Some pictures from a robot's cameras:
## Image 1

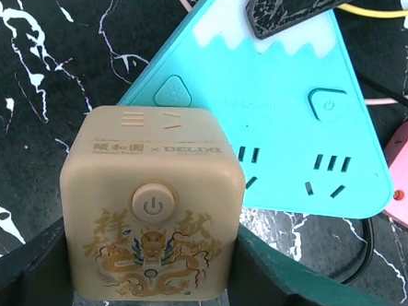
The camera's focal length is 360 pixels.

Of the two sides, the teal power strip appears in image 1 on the right.
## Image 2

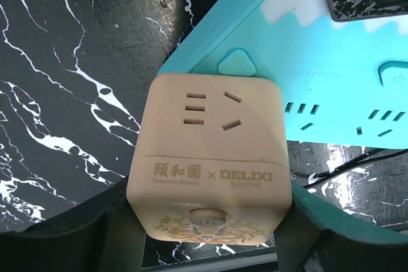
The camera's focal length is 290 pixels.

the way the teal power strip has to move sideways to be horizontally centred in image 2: left.
